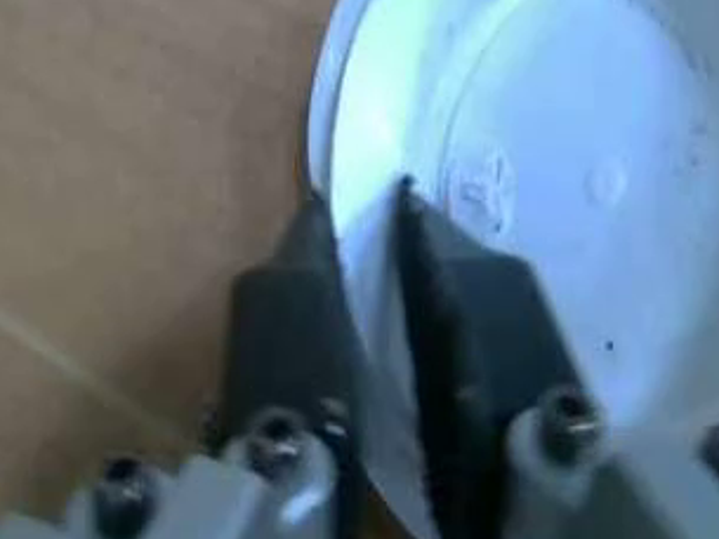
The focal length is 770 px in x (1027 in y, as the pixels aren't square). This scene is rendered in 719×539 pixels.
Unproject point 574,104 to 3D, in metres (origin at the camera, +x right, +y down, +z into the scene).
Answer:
(0.041, -0.024, 0.149)

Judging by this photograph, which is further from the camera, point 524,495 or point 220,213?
point 220,213

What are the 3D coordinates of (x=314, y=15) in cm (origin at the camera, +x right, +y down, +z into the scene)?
(-1.0, -4.2, 16.6)

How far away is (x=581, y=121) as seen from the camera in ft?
0.487

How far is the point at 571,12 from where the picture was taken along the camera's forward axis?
0.149 m

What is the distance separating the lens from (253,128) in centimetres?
15.4

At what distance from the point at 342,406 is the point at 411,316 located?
3.1 centimetres

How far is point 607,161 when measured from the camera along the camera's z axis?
0.484ft

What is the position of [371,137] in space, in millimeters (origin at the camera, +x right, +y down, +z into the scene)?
(2, -18, 142)

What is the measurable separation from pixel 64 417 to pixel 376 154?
0.066 m

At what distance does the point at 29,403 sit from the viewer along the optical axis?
13.1 centimetres

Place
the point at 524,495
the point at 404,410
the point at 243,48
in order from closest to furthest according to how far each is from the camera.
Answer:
the point at 524,495
the point at 404,410
the point at 243,48

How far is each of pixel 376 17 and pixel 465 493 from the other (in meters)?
0.072

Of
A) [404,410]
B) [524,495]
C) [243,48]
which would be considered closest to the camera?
[524,495]

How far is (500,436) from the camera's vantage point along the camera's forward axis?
9.6cm

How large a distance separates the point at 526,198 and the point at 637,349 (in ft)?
0.092

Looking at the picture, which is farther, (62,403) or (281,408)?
(62,403)

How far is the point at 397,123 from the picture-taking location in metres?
0.144

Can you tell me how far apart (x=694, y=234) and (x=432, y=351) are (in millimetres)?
59

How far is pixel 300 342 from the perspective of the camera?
0.104m

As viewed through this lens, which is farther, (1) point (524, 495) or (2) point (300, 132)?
(2) point (300, 132)

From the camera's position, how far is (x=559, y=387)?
96 mm

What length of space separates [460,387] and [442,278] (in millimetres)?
17
